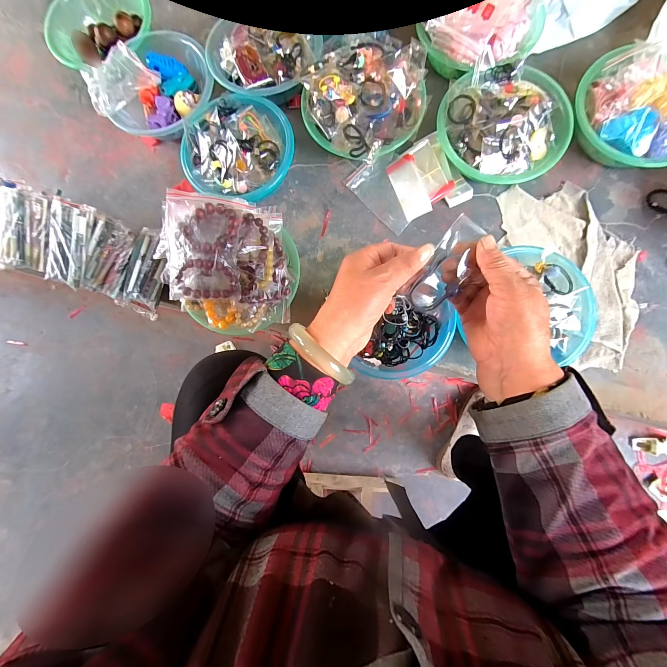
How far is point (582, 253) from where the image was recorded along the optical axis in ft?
1.857

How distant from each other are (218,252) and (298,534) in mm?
377

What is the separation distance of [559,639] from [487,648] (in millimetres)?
70

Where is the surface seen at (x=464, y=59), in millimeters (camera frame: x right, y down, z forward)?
(251, -523, 545)

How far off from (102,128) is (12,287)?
0.564 metres

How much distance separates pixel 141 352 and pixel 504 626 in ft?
3.042

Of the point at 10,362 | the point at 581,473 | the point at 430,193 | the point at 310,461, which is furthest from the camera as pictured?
the point at 10,362

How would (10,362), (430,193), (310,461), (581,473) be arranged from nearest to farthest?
(581,473) < (430,193) < (310,461) < (10,362)

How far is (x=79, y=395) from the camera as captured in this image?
0.800 meters

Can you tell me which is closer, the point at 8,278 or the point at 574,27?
the point at 574,27

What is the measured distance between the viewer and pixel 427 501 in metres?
0.715

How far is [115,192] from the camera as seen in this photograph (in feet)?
2.165

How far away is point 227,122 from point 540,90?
59.4cm

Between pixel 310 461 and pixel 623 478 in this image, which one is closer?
pixel 623 478

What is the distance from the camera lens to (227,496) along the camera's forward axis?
0.767 feet

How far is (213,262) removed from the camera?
439 mm

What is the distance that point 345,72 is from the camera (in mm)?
538

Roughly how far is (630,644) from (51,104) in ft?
4.116

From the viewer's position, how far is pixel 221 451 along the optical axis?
9.16 inches

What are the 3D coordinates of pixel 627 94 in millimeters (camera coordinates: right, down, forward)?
(519, -422, 504)

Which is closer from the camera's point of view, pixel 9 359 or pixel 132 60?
pixel 132 60

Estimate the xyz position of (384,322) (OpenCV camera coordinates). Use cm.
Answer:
(9.4, -2.0, 53.0)

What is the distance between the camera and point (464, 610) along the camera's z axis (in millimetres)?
196
